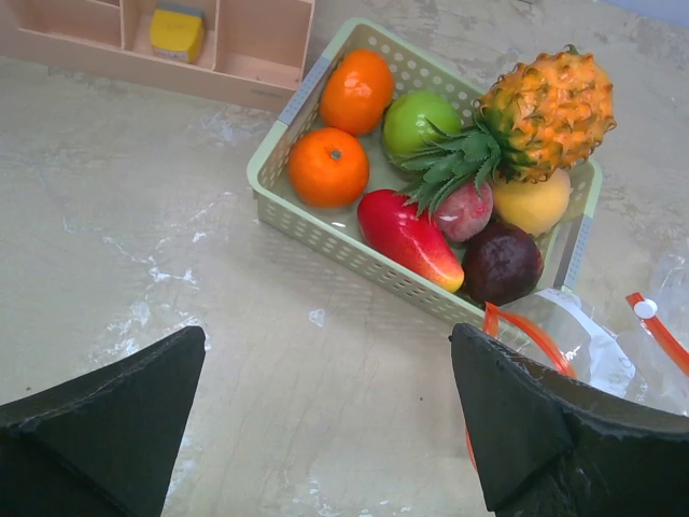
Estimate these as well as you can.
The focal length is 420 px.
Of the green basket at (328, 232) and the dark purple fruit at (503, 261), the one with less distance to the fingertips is the green basket.
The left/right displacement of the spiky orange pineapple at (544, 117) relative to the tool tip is 160 millimeters right.
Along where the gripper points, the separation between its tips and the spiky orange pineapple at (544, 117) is 217 millimeters.
